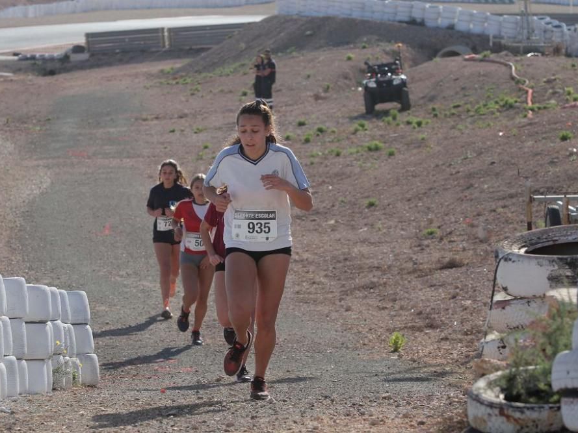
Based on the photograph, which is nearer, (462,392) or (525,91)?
(462,392)

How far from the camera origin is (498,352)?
14.0 meters

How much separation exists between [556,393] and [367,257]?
20243 millimetres

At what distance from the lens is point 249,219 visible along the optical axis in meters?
13.5

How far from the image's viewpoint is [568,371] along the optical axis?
9038mm

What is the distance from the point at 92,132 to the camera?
63094 mm

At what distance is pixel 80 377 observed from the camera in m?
17.2

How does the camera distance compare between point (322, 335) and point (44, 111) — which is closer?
point (322, 335)

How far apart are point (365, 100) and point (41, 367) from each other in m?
44.8

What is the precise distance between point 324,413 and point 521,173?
22185mm

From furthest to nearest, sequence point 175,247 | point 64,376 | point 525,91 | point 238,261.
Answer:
point 525,91 → point 175,247 → point 64,376 → point 238,261

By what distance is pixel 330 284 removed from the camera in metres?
27.4

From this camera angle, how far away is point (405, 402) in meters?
13.1

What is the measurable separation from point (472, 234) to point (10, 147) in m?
30.6

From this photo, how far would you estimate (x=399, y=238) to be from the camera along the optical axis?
31603mm

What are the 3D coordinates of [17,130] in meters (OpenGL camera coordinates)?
(-8.50, 2.71, -65.33)

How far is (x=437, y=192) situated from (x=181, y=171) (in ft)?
43.2

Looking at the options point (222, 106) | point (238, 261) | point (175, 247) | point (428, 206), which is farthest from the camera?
point (222, 106)

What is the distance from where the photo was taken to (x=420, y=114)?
2245 inches

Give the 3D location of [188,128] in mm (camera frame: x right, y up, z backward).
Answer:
(-3003, 2633, -62547)

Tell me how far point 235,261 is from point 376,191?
2547cm

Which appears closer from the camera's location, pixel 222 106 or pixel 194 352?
pixel 194 352

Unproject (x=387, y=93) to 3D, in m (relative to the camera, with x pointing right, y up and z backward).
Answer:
(2.79, 3.51, -59.20)
